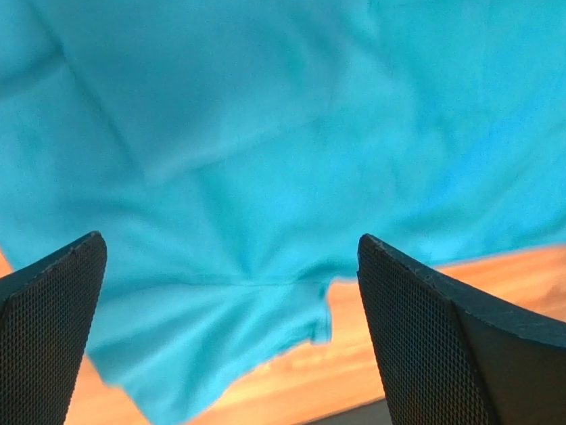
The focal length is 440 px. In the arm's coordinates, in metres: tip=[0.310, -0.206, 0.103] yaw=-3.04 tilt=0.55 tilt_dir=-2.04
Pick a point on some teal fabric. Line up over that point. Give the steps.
Teal fabric: at (237, 101)
Where the gripper would land: (175, 151)
Gap right in the image ≈ 0.034 m
Gap up in the image ≈ 0.025 m
Image right, in the arm's axes = (cos(yaw), sin(yaw)) = (cos(-3.04), sin(-3.04)) = (-0.995, -0.101)
Image up, in the arm's axes = (-sin(yaw), cos(yaw)) = (0.101, -0.995)
Move = gap right × image right + gap up × image up = 0.034 × (-0.995, -0.101) + 0.025 × (0.101, -0.995) = (-0.031, -0.028) m
Goal = tip + move = (0.310, -0.206) + (-0.031, -0.028) = (0.279, -0.234) m
Distance to move = √((-0.031)² + (-0.028)²) = 0.042 m
Lined up before moving (within 0.02 m)? 0.042 ≥ 0.02, so no
